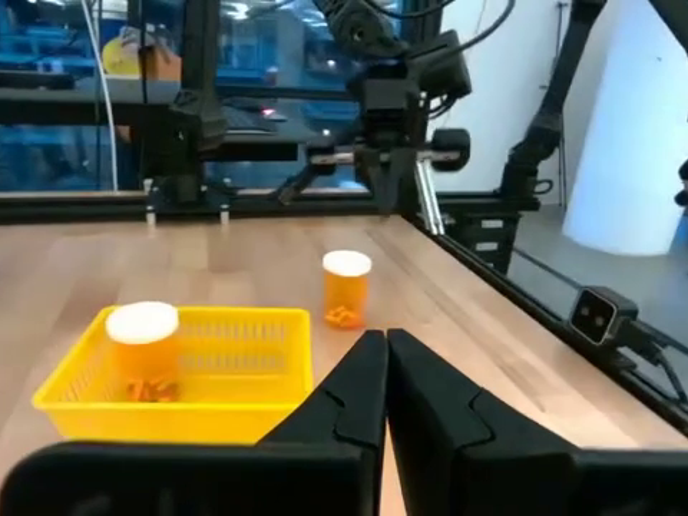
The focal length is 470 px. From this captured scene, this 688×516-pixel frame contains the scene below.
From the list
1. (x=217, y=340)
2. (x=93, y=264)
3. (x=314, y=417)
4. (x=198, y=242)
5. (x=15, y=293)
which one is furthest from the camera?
(x=198, y=242)

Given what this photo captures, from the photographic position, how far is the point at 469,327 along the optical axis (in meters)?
0.47

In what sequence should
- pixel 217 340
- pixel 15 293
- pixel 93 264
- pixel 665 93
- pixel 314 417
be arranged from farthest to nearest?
pixel 665 93 > pixel 93 264 > pixel 15 293 > pixel 217 340 > pixel 314 417

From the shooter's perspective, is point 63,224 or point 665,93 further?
point 665,93

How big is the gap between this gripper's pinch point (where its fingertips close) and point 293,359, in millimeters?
258

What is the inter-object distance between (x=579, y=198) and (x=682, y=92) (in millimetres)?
690

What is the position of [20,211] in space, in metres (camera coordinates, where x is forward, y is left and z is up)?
(0.648, 0.460, 0.066)

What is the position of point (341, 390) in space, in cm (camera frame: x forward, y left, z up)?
(7.1, 0.0, -2.0)

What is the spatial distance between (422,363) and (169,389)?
11.39 inches

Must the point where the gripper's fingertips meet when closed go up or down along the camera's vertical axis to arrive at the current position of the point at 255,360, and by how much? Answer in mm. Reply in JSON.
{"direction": "down", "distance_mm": 60}

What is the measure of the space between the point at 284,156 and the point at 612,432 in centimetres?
95.3

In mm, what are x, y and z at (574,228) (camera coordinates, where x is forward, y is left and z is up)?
(2719, -1340, 171)

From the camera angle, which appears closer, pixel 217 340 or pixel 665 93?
pixel 217 340

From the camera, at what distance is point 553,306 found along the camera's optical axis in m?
0.52

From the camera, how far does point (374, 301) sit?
50.4 centimetres

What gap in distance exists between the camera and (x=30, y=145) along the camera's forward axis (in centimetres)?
117.5

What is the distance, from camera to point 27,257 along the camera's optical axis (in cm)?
54.3

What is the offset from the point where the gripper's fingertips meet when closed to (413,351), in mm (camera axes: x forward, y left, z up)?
(-22, -5, 2)

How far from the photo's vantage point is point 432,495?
0.07 metres

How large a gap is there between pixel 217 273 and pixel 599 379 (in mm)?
405

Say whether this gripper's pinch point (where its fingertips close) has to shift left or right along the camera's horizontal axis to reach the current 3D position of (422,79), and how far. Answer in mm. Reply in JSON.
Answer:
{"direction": "right", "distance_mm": 84}

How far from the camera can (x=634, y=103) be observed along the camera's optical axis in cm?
231.9

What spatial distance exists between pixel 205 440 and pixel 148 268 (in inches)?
13.16

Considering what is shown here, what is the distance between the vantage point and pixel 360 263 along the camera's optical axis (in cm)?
43.5

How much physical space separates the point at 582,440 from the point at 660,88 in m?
2.52

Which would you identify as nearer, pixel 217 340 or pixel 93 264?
pixel 217 340

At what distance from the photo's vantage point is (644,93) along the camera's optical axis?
7.478ft
